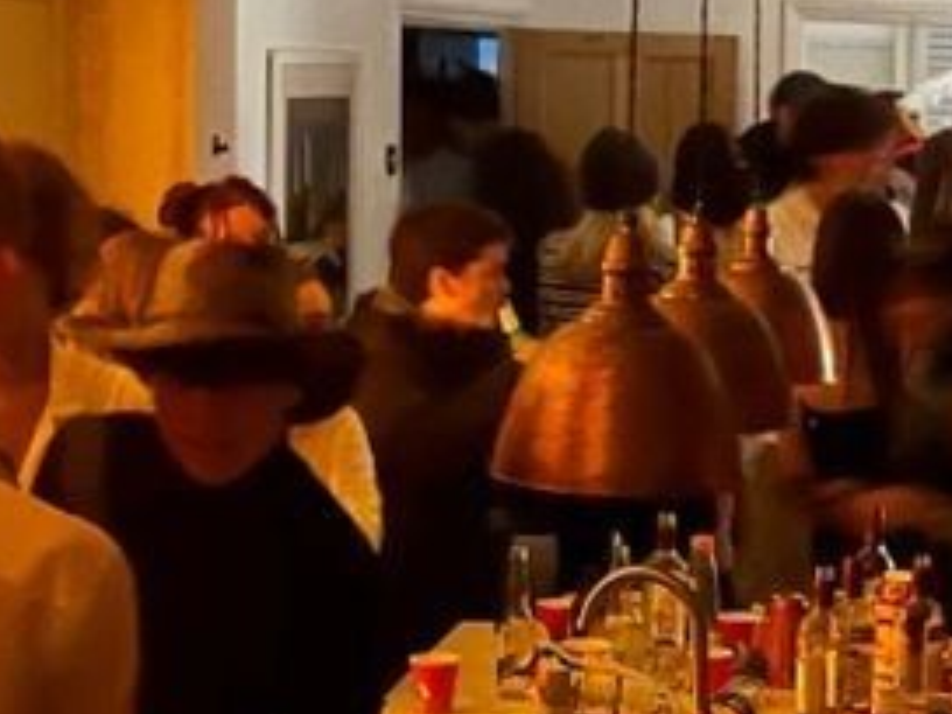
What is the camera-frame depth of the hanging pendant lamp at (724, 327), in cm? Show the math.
Edge pixels: (678, 220), (784, 421)
True size parallel to the image plane ≈ 33.8 cm
Apparent size = √((784 - 678)² + (421 - 220)²) = 227 px
Focal length ≈ 2600 px
Depth = focal length × true size / apparent size = 2600 × 33.8 / 227 = 387.1 cm
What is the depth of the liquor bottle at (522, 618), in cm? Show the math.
Edge pixels: (527, 537), (514, 698)
True size parallel to the image plane ≈ 29.3 cm
Apparent size = √((527 - 514)² + (698 - 537)²) = 162 px
Depth = focal length × true size / apparent size = 2600 × 29.3 / 162 = 470.2 cm
